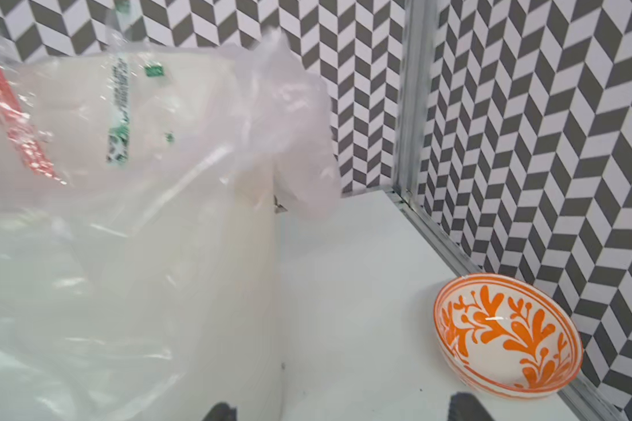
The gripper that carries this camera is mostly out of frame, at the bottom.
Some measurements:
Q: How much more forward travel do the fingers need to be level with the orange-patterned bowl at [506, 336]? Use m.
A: 0.22 meters.
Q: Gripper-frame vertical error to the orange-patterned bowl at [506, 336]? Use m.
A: Down 0.19 meters.
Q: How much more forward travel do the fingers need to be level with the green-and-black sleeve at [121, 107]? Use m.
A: 0.19 meters.
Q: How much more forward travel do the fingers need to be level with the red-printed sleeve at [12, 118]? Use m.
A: 0.16 meters.
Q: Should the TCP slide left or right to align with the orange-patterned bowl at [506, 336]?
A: Right.
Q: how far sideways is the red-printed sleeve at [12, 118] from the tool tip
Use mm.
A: Left 181 millimeters.
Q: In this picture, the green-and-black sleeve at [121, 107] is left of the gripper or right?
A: Left.
